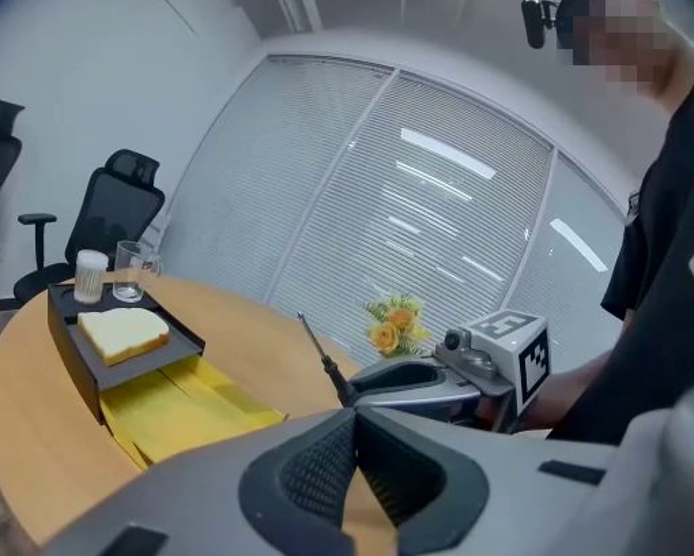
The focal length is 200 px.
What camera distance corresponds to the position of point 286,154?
110.1 centimetres

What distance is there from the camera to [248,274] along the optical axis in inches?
43.35

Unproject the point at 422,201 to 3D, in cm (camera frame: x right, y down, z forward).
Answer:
(37.1, -38.8, 97.0)

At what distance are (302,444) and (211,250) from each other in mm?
1397

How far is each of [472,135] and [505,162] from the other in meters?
0.235

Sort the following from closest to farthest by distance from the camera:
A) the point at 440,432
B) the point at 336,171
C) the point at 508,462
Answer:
the point at 508,462, the point at 440,432, the point at 336,171

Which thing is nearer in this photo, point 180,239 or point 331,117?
point 331,117

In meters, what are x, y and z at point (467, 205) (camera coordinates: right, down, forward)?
(0.600, -0.378, 0.933)

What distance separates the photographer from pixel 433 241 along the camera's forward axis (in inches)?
37.43

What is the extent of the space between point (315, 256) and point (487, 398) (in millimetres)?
974

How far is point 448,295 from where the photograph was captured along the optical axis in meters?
0.925

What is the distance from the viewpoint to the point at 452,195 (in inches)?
37.31

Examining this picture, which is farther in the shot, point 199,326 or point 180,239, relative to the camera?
point 180,239

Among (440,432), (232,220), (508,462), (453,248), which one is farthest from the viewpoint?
(232,220)

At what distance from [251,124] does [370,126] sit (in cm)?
79.8

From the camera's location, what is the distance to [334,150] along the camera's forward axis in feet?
3.456

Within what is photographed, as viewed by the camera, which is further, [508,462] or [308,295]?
[308,295]

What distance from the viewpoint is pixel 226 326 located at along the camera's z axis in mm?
563

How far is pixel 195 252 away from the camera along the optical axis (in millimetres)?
1182

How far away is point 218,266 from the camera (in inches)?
44.94

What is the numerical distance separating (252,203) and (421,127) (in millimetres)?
1039

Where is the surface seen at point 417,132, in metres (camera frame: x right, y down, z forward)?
(0.377, -0.804, 0.992)

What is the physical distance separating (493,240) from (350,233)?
2.360 feet
